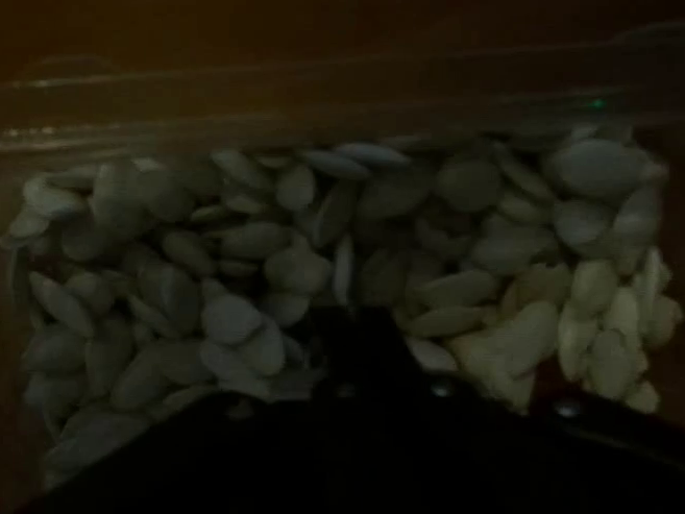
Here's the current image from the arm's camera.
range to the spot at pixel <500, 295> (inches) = 8
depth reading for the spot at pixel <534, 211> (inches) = 7
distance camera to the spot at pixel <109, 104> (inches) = 7
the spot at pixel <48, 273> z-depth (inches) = 7
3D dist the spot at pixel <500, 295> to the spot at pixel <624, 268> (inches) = 1
